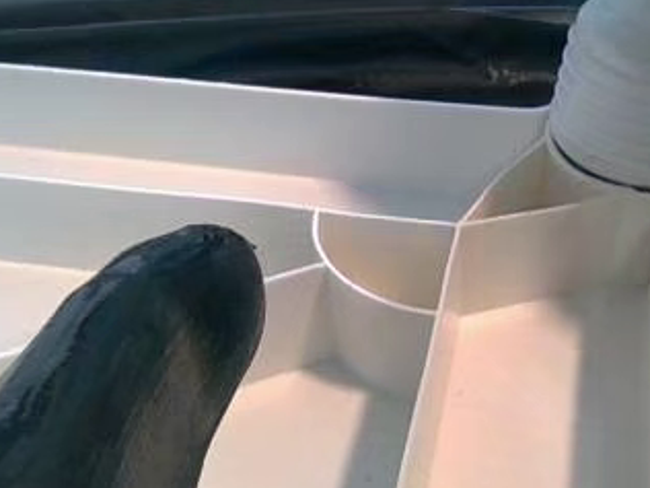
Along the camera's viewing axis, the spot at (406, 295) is 23.5 cm out.
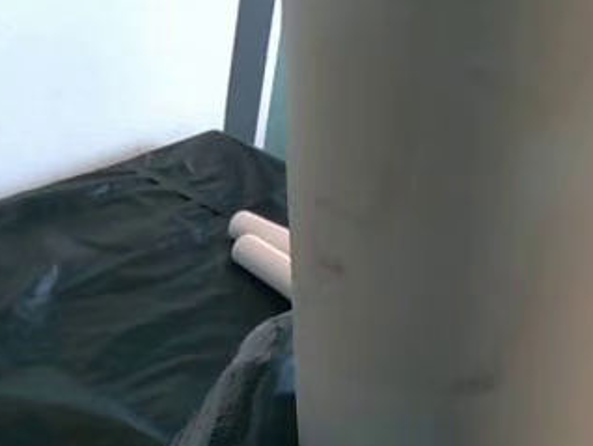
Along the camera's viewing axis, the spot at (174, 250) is 66.6 cm out.
